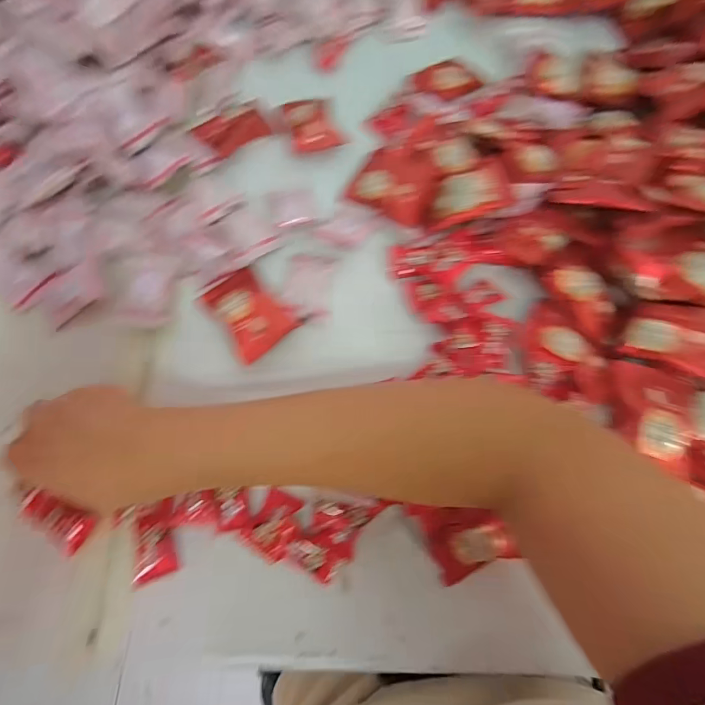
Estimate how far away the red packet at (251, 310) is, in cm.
31.8
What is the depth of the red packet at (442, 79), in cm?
39.1
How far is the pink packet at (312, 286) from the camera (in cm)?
32.4
